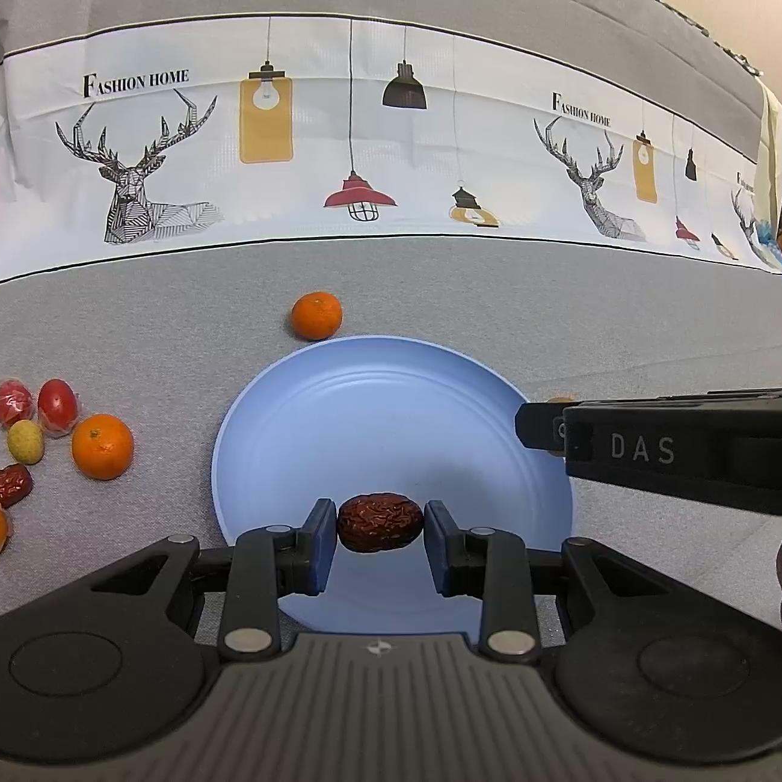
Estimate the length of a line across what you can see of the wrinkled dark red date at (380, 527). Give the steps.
Real span ≈ 1.9 cm
Opposite edges: (376, 492), (383, 551)
Span in the image = √((383 − 376)² + (551 − 492)²) = 59 px
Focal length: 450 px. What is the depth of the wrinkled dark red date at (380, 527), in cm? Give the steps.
Depth = focal length × real span / span in the image = 450 × 1.9 / 59 = 14.5 cm
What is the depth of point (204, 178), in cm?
41.3
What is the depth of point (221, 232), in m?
0.397
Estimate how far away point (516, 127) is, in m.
0.510
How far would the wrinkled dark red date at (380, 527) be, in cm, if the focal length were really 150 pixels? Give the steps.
Depth = focal length × real span / span in the image = 150 × 1.9 / 59 = 4.8 cm
